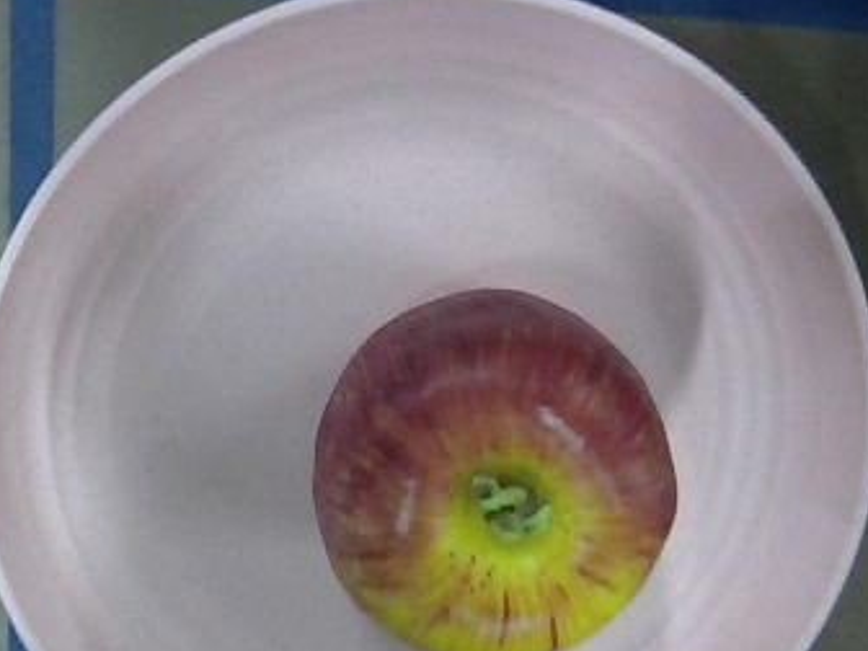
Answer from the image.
To pick up the apple, how wide is it across? Report lengths in centimeters. Leave out the unit.
Answer:
6.9
what is distance of the plate to the camera
Report lengths in centimeters. Leave out the unit.
Answer:
26.6
How distant is the plate @ (383,145) from the apple @ (492,479)? Report lengths in centimeters. Leave out the unit.
Answer:
8.7
